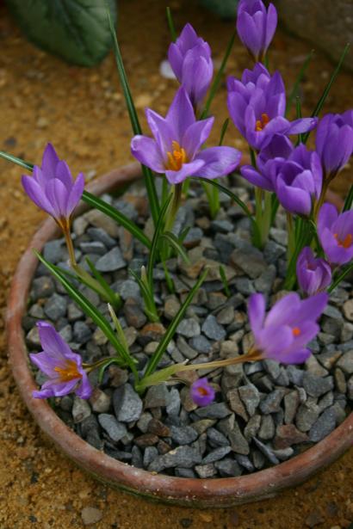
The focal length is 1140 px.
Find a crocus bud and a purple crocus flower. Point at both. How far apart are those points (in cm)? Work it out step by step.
Crocus bud: at (192, 64), depth ≈ 49.6 cm
Purple crocus flower: at (182, 144), depth ≈ 49.0 cm
Difference across the image ≈ 3.6 cm
Depth difference = 49.6 - 49.0 = 0.6 cm
Straight-line distance = sqrt(difference across the image^2 + depth difference^2) = sqrt(3.6^2 + 0.6^2) = 3.6 cm
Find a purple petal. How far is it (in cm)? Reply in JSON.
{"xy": [218, 161], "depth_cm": 47.9}
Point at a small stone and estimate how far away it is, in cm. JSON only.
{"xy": [176, 459], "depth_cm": 52.9}
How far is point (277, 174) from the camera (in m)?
0.473
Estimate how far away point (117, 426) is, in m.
0.539
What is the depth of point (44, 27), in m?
0.718
